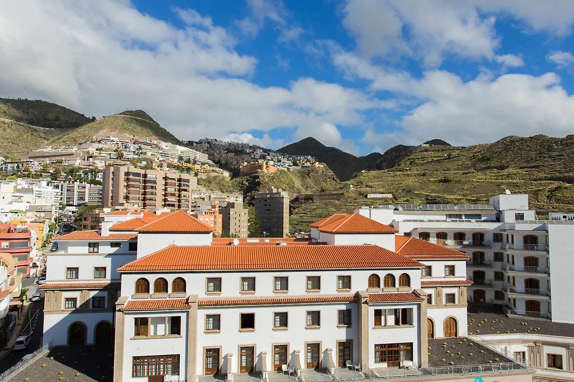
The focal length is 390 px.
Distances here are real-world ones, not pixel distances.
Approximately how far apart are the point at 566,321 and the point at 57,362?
125ft

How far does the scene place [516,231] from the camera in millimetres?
34659

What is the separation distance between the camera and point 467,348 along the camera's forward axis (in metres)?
26.8

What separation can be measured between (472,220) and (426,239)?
19.0 feet

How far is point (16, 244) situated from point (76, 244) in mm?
39086

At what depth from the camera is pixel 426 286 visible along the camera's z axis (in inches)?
1192

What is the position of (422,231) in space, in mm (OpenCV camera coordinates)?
(14361, 4347, 40645)

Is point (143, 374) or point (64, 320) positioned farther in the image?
point (64, 320)

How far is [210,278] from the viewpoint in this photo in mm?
23801

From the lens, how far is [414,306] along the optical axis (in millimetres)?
24783

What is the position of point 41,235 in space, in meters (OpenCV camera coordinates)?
(-49.97, 9.23, 80.84)

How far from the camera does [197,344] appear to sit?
22633 mm

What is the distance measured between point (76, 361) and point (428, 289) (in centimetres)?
2527

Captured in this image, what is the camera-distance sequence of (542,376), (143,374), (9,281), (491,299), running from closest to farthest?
(143,374) < (542,376) < (491,299) < (9,281)

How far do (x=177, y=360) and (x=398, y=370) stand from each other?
13161 mm

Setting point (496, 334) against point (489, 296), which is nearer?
point (496, 334)

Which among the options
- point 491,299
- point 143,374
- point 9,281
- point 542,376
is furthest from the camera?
point 9,281

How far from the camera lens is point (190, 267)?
77.3 feet

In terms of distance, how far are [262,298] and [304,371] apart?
4943 millimetres

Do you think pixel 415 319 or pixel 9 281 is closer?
pixel 415 319

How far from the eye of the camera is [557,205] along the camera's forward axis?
72.5 meters

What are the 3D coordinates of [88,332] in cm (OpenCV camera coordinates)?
(-1460, 1046, 2912)

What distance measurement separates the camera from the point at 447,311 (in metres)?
29.9
